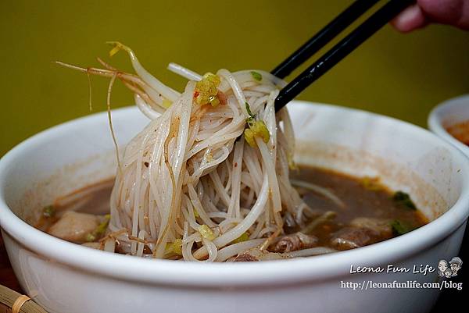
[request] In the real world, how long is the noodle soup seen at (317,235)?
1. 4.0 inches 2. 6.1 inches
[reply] 2. 6.1 inches
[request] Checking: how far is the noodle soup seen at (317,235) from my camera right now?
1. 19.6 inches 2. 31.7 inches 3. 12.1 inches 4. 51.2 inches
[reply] 3. 12.1 inches
